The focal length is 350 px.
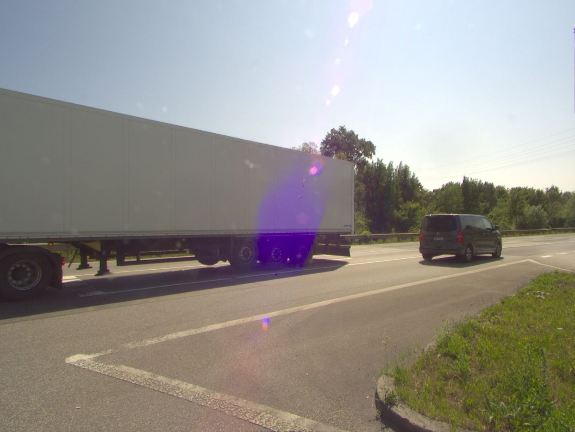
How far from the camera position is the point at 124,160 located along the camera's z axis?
27.5 ft

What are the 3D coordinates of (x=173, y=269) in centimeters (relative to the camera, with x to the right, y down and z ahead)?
(-383, 173, 1180)

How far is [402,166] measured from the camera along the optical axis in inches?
2353

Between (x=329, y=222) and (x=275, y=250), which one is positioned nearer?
(x=275, y=250)

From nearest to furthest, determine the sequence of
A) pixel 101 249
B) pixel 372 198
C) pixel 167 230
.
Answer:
1. pixel 101 249
2. pixel 167 230
3. pixel 372 198

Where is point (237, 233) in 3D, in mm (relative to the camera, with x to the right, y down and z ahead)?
(-1507, 503, 10658)

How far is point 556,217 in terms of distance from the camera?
76729 mm

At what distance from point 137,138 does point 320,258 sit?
9717mm

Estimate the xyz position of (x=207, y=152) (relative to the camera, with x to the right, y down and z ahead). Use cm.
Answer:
(-225, -173, 997)

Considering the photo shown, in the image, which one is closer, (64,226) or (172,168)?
(64,226)

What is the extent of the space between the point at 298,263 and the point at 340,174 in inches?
158

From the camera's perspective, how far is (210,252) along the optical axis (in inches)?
462

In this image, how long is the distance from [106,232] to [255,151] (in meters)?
4.98

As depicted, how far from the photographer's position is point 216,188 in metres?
10.2

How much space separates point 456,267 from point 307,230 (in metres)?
5.60

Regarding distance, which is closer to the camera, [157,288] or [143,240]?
[157,288]

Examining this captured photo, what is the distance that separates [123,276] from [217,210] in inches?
133

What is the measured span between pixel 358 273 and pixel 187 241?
5335 millimetres

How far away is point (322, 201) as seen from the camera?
13365 millimetres

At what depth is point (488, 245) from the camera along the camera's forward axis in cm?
1521

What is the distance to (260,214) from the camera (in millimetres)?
11260

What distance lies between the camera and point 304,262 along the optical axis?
1273 centimetres

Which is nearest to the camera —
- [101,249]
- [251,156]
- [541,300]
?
[541,300]
